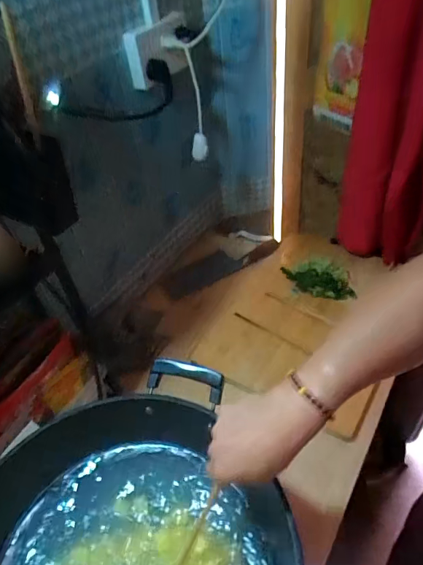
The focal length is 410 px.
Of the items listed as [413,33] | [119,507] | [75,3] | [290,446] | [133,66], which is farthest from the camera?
[133,66]

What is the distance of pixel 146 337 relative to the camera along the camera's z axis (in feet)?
2.750

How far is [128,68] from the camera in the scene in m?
0.809

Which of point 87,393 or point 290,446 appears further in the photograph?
point 87,393

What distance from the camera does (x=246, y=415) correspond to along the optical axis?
40.2 centimetres

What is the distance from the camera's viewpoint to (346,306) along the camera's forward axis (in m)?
0.883

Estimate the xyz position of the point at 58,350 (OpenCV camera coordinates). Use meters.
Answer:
(-0.243, 0.107, 0.659)

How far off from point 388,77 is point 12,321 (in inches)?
26.76

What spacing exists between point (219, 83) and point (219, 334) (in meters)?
0.686

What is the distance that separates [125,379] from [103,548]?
31.7 cm

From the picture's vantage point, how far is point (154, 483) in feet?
1.788

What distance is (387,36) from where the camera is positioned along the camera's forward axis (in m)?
0.564

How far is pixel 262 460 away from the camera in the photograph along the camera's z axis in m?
0.381

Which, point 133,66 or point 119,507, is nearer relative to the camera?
point 119,507

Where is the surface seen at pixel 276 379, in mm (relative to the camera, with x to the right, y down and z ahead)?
(122, 183, 784)

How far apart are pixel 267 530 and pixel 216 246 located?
2.533 feet

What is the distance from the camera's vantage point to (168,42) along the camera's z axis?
0.793m

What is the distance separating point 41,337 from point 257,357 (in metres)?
0.397

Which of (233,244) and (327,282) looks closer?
(327,282)

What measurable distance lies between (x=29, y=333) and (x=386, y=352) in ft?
1.639

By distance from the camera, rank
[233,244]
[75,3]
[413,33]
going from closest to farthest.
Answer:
1. [413,33]
2. [75,3]
3. [233,244]

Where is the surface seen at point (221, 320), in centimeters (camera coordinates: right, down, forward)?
(2.1, 8.1, 89.5)

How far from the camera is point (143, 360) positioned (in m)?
0.812
